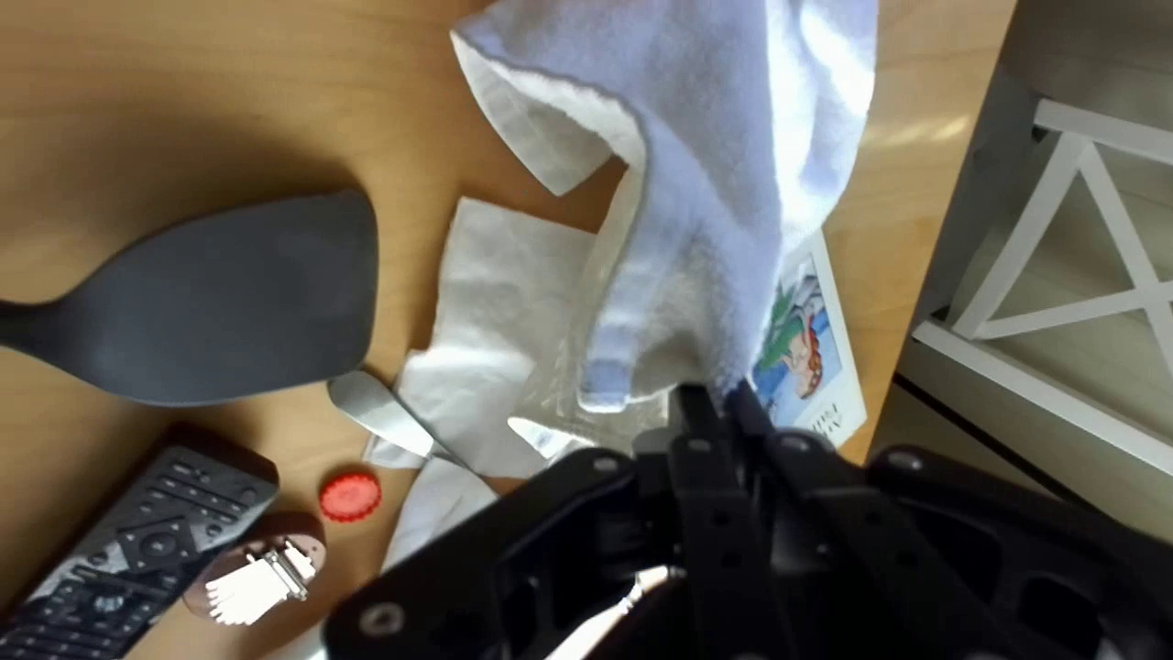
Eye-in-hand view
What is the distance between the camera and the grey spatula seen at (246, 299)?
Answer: About 0.273 m from the camera.
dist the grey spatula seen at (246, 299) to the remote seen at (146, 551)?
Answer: Just about 0.130 m.
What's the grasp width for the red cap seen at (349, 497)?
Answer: Approximately 0.033 m.
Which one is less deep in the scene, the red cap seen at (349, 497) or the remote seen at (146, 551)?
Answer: the remote
